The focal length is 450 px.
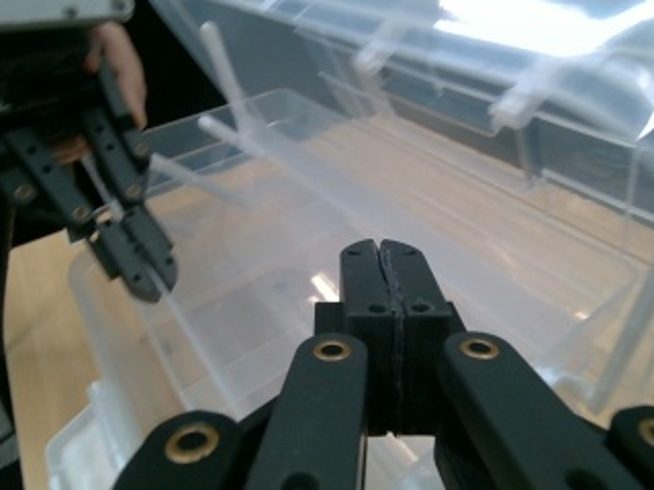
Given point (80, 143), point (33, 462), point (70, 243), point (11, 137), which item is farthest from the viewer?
point (70, 243)

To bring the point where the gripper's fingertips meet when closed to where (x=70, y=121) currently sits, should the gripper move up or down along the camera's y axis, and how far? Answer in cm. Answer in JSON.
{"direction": "up", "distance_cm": 6.3}

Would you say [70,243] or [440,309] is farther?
[70,243]

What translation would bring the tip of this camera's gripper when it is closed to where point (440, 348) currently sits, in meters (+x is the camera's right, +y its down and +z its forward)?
(0.006, 0.010, -0.042)

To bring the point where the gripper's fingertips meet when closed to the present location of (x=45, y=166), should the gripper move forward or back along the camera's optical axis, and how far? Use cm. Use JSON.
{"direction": "forward", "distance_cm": 8.0}

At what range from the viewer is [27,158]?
0.188m

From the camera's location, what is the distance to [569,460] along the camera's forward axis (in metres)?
0.047

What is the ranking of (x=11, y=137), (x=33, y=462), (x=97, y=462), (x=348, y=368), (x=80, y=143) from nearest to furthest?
(x=348, y=368)
(x=11, y=137)
(x=80, y=143)
(x=97, y=462)
(x=33, y=462)

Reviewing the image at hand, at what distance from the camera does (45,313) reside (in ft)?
1.438

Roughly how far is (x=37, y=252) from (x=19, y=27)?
1.399 ft

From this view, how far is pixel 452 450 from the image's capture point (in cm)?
6.9

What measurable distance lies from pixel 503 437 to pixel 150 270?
182 millimetres

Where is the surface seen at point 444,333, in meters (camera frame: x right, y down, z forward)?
(0.021, 0.016, 0.077)

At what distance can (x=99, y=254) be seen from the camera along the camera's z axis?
0.196 m

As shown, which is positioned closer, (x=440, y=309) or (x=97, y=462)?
(x=440, y=309)

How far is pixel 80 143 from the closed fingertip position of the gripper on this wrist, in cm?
17.1

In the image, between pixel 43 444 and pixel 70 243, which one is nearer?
pixel 43 444

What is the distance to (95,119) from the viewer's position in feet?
0.676

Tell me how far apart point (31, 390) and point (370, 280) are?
0.392 metres

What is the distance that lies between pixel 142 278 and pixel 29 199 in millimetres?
56

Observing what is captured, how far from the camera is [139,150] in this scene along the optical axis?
8.41 inches

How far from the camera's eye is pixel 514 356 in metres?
0.067

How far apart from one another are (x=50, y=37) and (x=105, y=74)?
32 mm

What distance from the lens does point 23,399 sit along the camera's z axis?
1.193ft

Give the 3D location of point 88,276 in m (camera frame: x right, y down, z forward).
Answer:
(-0.178, 0.024, 0.336)

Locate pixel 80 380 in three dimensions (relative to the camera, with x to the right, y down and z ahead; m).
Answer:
(-0.204, 0.113, 0.373)

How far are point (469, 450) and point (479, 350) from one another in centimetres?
1.5
